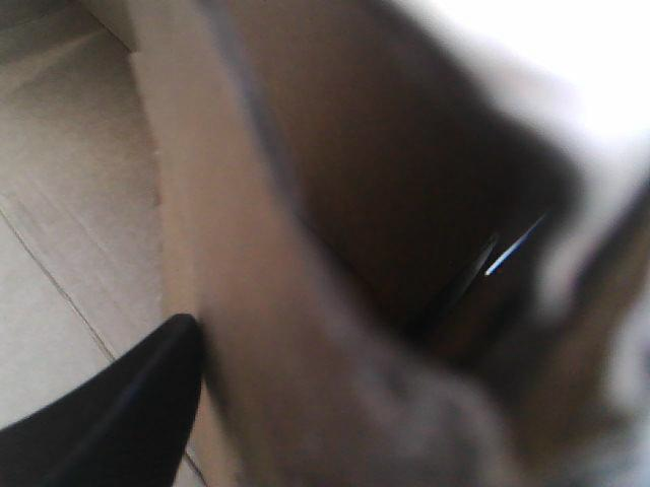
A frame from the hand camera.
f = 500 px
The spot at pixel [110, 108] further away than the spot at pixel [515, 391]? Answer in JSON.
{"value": true}

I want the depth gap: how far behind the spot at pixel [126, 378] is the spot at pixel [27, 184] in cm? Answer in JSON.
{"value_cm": 15}

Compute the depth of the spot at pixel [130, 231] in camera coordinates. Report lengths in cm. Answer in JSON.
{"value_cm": 22}

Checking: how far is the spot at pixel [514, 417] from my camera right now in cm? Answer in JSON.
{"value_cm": 9}

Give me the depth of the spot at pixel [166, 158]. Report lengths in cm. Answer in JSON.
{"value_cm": 24}

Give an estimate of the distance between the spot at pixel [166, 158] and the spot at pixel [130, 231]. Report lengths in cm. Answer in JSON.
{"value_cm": 4}

